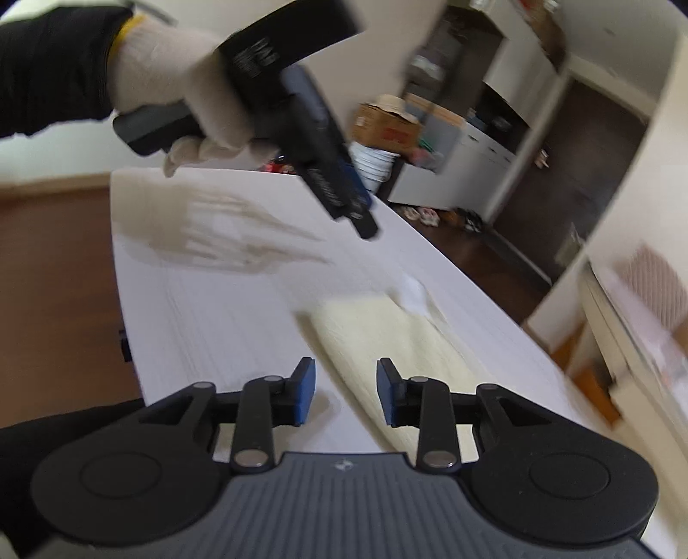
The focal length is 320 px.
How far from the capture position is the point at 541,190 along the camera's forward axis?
274.5cm

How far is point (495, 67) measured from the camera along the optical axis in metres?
1.720

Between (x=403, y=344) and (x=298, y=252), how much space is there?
126 millimetres

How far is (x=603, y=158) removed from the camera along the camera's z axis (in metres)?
2.139

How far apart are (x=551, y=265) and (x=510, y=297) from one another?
110.1 centimetres

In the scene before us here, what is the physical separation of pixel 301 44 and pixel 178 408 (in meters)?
0.171

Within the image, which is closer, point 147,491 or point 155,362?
point 147,491

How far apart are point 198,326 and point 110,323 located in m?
0.952

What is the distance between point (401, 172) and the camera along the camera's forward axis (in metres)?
2.041

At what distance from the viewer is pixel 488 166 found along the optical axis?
2.577 metres

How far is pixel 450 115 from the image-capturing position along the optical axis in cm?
205.0

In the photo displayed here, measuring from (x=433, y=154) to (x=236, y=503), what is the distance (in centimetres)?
239.6

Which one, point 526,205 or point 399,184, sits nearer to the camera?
point 399,184

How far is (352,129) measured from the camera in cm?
193.3

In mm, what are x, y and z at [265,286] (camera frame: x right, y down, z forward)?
(-60, -4, 236)

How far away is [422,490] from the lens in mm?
44

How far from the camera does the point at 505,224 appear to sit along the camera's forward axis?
3101 mm

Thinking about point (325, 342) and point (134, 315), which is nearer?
point (134, 315)

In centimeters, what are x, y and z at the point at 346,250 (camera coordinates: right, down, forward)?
(0.2, -4.2, 32.7)

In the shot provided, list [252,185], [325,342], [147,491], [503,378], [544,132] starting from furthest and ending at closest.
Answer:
1. [544,132]
2. [252,185]
3. [503,378]
4. [325,342]
5. [147,491]

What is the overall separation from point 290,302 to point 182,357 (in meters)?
0.094

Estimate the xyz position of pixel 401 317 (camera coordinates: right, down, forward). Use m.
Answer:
(0.048, 0.021, 0.267)

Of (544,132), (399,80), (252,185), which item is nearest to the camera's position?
(252,185)
